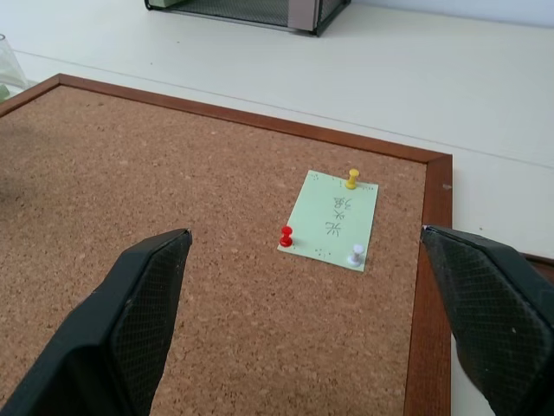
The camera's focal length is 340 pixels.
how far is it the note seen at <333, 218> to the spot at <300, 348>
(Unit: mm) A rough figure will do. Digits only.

87

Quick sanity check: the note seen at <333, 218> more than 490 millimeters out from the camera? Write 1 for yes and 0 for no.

0

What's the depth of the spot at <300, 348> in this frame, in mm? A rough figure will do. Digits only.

158

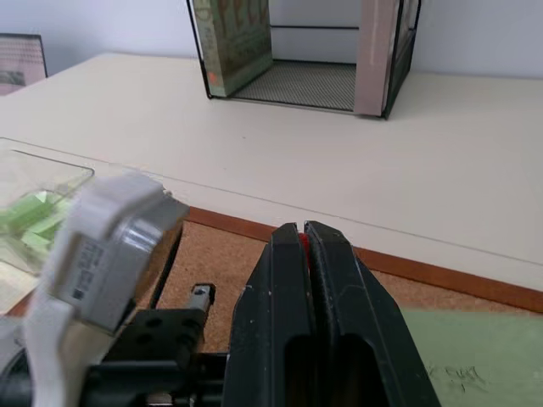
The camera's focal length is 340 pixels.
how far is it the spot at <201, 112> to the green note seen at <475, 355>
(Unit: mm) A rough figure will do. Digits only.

467

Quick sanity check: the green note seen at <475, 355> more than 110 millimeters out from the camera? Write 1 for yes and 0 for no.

1

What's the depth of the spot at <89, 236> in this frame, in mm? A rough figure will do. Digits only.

88

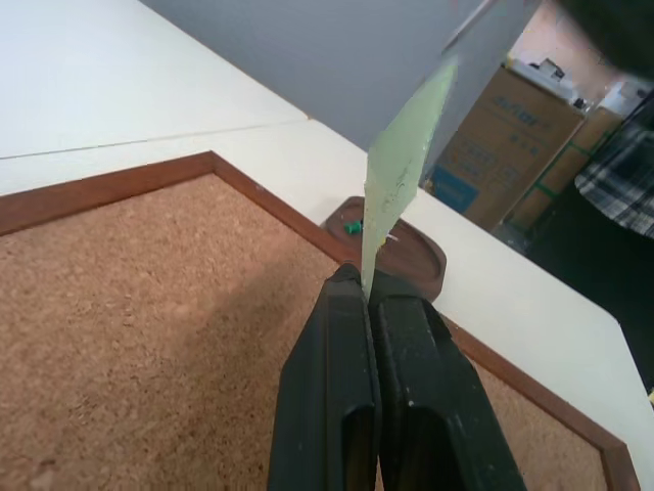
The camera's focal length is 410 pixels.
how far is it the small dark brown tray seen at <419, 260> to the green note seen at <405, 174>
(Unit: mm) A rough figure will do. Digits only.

208

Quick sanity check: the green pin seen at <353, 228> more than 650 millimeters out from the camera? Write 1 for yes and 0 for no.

0

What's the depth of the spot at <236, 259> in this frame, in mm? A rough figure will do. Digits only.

190

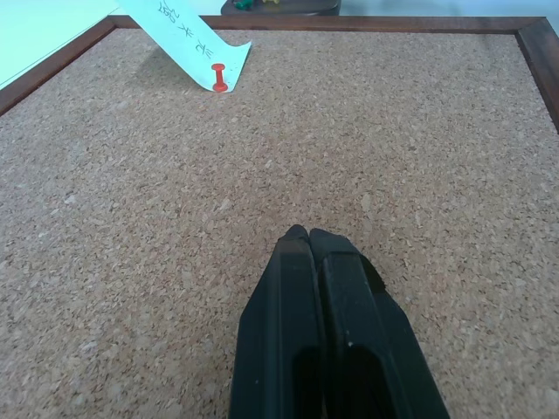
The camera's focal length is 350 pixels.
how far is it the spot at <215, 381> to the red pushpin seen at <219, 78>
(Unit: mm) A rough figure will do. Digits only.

141

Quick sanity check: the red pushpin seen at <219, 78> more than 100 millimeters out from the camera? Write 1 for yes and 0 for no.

1

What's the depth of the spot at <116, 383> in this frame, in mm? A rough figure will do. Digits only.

86

